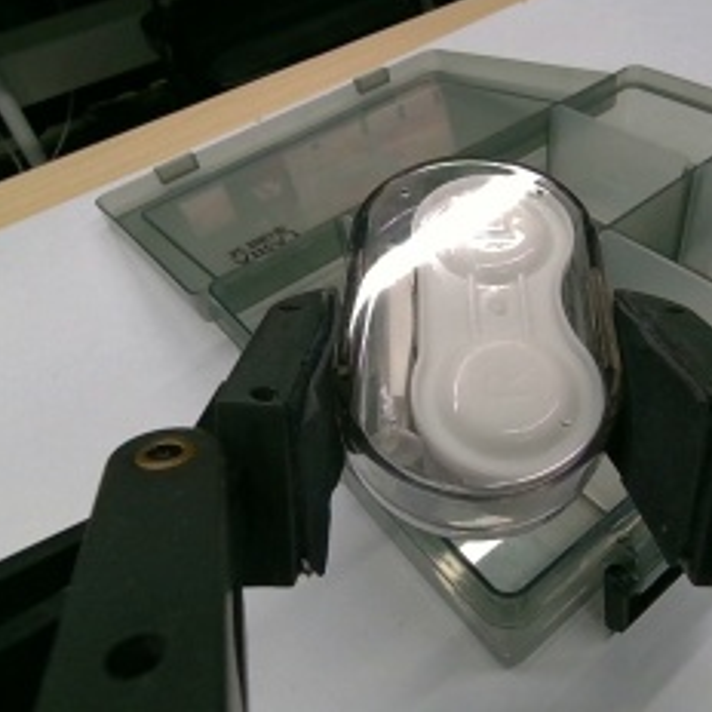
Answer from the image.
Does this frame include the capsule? Yes.
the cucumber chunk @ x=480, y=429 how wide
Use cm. No cucumber chunk in view.
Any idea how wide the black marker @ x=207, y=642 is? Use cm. Not in the image.
